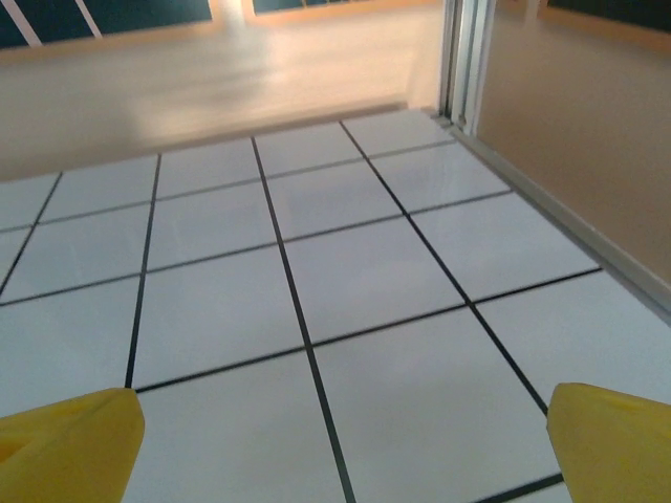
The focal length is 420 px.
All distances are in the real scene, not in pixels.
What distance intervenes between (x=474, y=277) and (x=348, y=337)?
9.3 centimetres

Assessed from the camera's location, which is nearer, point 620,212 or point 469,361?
point 469,361

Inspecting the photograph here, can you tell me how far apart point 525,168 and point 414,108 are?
16.7cm

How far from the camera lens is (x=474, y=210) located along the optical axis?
0.322 m

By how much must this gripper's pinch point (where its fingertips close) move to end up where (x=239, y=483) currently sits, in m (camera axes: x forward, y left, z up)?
(0.088, 0.044, -0.066)

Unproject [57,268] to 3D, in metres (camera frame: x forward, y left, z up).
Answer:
(0.306, 0.207, -0.010)

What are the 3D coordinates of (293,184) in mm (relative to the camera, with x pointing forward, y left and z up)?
(372, 38, 64)

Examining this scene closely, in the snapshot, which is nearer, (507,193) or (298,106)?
(507,193)

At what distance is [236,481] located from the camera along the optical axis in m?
0.182

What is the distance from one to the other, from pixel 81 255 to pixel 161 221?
6.4 cm

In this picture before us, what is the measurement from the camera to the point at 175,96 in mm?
443

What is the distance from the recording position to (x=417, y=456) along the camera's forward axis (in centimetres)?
18.4

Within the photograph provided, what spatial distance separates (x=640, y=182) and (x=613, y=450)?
0.317m

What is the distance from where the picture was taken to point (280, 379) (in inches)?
8.65

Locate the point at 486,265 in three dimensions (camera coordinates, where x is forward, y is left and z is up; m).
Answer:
(0.274, -0.101, -0.006)

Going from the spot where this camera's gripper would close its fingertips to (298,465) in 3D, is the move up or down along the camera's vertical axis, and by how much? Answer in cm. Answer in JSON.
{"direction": "down", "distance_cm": 6.0}

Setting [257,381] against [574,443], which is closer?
[574,443]

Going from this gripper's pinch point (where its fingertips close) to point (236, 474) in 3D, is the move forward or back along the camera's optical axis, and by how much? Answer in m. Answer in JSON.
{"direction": "forward", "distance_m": 0.091}

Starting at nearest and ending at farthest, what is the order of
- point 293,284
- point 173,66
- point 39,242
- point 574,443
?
point 574,443, point 293,284, point 39,242, point 173,66

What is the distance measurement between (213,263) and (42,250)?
14.8 centimetres

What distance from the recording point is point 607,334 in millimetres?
226

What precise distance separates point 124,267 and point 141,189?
11.5 cm

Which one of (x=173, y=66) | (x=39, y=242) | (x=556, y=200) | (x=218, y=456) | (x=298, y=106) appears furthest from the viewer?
(x=298, y=106)

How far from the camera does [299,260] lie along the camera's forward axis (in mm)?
293

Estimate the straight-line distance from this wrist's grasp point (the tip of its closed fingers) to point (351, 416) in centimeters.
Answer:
11.6

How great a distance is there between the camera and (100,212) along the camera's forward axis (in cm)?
36.2

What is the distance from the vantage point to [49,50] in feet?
1.275
